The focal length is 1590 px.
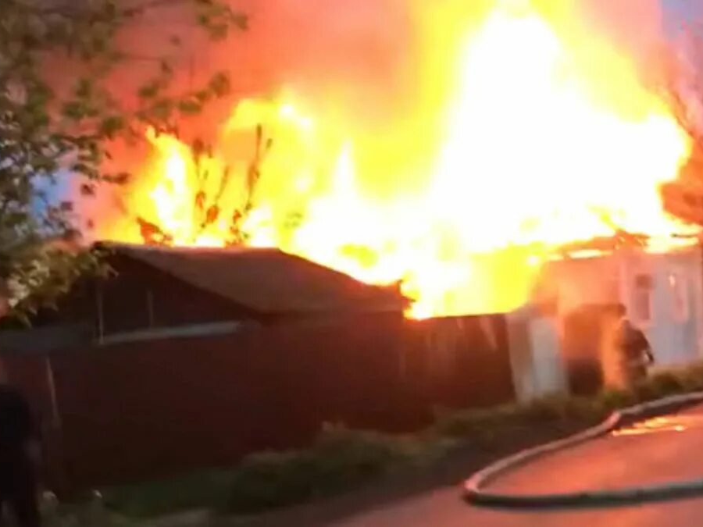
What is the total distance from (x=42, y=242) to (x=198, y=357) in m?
3.43

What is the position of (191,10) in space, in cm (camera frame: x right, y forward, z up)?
(-147, 1462, 233)

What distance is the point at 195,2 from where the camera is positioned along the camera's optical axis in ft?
47.4

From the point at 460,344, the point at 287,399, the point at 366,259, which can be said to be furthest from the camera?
the point at 366,259

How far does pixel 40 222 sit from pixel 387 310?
36.1 feet

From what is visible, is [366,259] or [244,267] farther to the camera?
[366,259]

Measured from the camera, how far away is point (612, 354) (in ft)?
85.6

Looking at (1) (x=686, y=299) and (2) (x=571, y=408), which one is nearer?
(2) (x=571, y=408)

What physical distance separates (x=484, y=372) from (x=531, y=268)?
11311 mm

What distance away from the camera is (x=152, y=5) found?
575 inches

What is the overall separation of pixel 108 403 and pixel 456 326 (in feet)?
27.2

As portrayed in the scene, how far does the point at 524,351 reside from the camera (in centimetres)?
2500

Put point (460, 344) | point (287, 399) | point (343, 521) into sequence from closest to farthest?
point (343, 521), point (287, 399), point (460, 344)

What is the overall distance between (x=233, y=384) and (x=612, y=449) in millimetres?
4266

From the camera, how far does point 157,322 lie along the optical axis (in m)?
22.9

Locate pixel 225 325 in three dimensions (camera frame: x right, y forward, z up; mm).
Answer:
(-1738, 21914, -850)

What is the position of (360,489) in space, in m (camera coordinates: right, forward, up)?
(0.09, 15.50, -2.21)

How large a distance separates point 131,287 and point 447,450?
22.0 ft

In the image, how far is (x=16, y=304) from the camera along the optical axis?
15977 millimetres

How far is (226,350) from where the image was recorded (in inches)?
693

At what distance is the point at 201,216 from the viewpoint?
3330 cm

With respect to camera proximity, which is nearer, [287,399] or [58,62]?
[58,62]

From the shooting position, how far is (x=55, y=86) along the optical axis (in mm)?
14020
